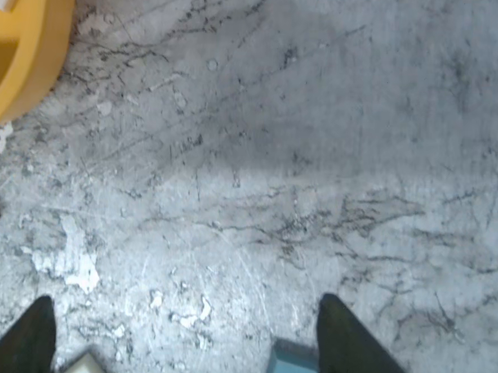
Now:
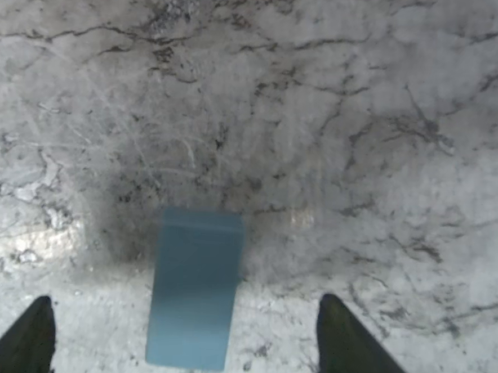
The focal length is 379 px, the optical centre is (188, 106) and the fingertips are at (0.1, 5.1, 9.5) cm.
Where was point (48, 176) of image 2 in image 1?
[203, 314]
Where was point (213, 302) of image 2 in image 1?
out of view
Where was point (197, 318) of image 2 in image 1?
out of view
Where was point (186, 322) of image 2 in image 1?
out of view
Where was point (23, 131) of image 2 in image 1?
[194, 282]
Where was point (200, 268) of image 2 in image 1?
out of view
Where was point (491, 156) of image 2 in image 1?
[489, 349]
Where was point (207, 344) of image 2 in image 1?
out of view
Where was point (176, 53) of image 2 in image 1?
[295, 250]
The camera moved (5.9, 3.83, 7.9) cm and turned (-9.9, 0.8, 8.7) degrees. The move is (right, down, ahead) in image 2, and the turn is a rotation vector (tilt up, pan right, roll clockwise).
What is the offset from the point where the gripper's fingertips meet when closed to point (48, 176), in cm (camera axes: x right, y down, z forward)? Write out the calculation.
Match in image 1: (203, 314)
Lens distortion: small
Corrected for the turn = (203, 314) rotated by (9.9, -0.8, -8.7) degrees = (221, 232)
Shift in x = 221 − 48 = 173 px
Pixels from centre = 221 − 188 = 33 px
Depth = (focal length × move right − pixels from centre × move ahead) ÷ shift = (379 × 5.9 − 33 × 7.9) ÷ 173 = (2236.1 − 260.7) ÷ 173 = 1975.4 ÷ 173 = 11.4 cm
Right of the camera = (x − centre x) × depth ÷ focal length = (48 − 188) × 11.4 ÷ 379 = -4.2 cm
Down from the camera = (y − centre y) × depth ÷ focal length = (176 − 106) × 11.4 ÷ 379 = 2.1 cm
Offset = (right, down, depth) − fingertips = (-4.2, 2.1, 11.4) − (0.1, 5.1, 9.5) = (-4.3, -3.0, 1.9) cm
Between the fingers? no
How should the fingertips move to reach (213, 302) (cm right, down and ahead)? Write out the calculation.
Match in image 1: out of view, so can't triangulate
Depth by eye ≈ 11.2 cm
Right of the camera ≈ 0.7 cm
Down from the camera ≈ 5.4 cm
Offset = (right, down, depth) − fingertips = (0.7, 5.4, 11.2) − (0.1, 5.1, 9.5) = (0.6, 0.3, 1.7) cm
Between the fingers? maybe
